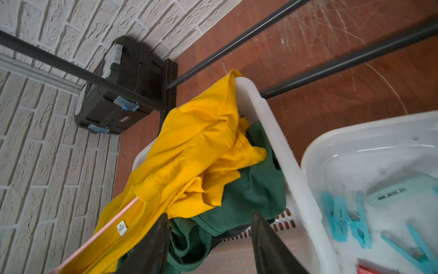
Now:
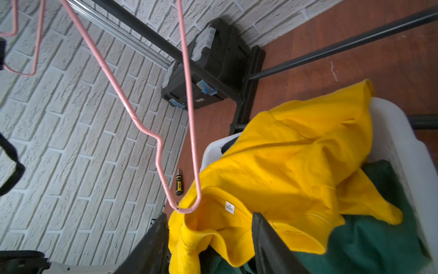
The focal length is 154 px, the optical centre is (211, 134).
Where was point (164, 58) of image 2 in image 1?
[73, 83]
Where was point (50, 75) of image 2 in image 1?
out of view
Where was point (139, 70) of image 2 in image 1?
[37, 101]
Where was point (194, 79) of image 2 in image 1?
[109, 96]
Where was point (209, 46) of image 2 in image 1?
[117, 61]
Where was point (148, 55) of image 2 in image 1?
[50, 82]
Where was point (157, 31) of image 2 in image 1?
[55, 53]
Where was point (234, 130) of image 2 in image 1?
hidden
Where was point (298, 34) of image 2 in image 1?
[198, 46]
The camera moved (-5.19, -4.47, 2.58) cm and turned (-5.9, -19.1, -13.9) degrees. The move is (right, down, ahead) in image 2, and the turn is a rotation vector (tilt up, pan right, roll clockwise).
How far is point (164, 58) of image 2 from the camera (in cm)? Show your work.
Same point in image 1: (73, 83)
Lens distortion: small, but non-square pixels can throw off triangulation
Estimated depth ≈ 82.1 cm
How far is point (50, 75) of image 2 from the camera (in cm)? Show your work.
Same point in image 1: out of view, so can't triangulate
Estimated depth ≈ 57.9 cm
